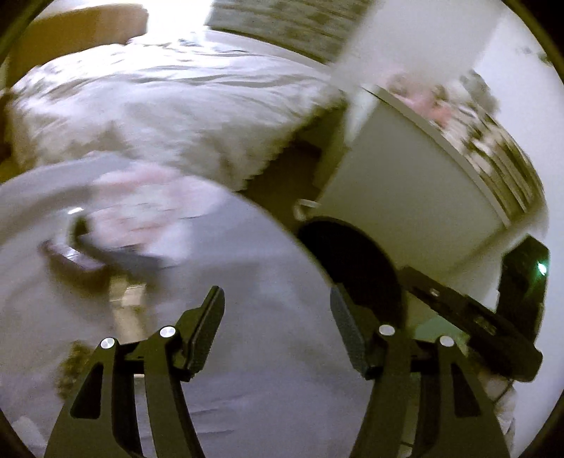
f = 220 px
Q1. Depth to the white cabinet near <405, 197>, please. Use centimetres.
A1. 50.9

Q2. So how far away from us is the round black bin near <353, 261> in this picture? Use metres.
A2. 0.456

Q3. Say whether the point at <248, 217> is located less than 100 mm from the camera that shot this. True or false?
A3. False

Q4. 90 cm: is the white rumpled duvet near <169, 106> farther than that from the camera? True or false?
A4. False

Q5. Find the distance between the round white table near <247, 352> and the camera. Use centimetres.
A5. 15.4

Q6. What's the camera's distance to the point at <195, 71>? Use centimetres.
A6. 95.3

